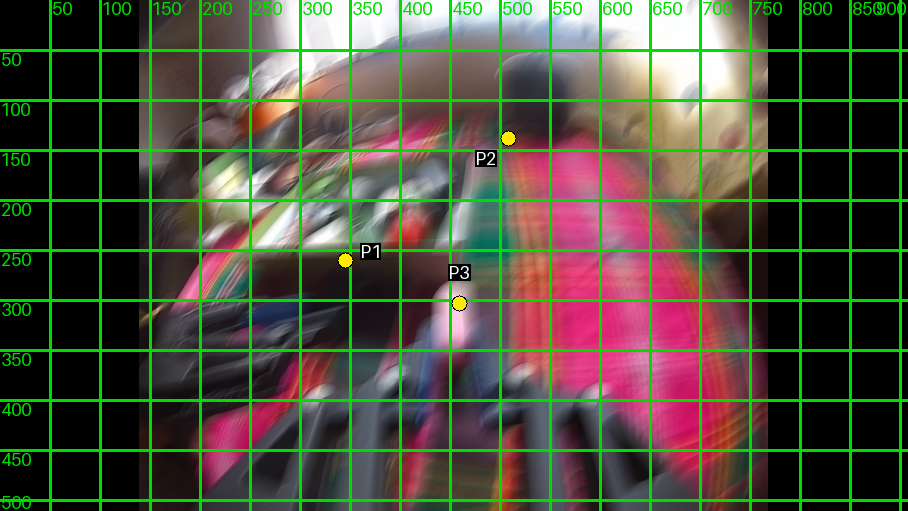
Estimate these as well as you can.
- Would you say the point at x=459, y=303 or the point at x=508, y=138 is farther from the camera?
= point at x=508, y=138
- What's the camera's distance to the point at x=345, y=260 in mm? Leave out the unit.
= 171
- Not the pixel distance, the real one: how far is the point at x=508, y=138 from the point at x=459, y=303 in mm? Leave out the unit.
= 328
